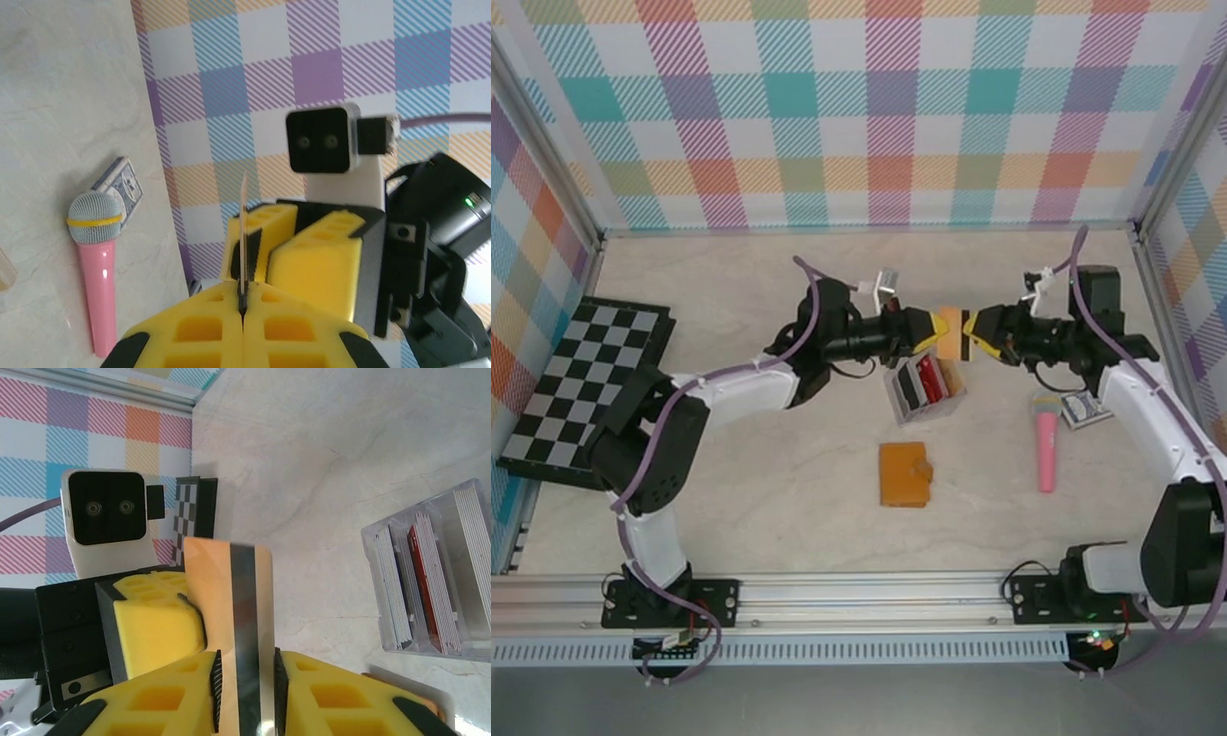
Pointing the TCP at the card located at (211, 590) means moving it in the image up.
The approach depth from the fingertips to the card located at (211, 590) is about 1.9 centimetres.
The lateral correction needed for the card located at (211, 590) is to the left.
